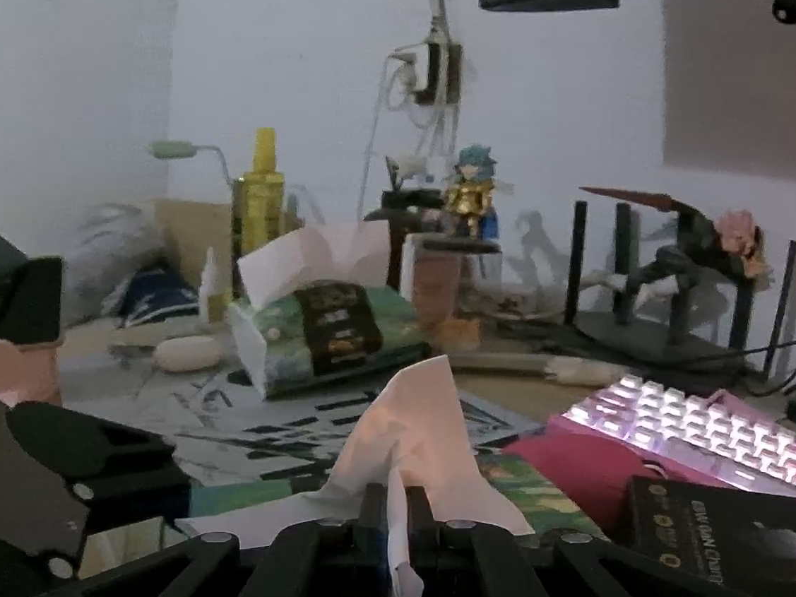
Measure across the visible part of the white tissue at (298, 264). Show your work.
True size ≈ 11.9 cm
Edges: (240, 275), (389, 247)
Apparent size = sqrt((389 - 240)^2 + (275 - 247)^2) = 152 px
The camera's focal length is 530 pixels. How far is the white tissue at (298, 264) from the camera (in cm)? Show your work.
Depth = focal length * true size / apparent size = 530 * 11.9 / 152 = 41.5 cm
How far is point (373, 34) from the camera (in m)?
0.857
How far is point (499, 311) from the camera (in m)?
0.622
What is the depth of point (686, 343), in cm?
49.2
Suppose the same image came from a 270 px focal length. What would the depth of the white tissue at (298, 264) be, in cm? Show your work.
Depth = focal length * true size / apparent size = 270 * 11.9 / 152 = 21.1 cm
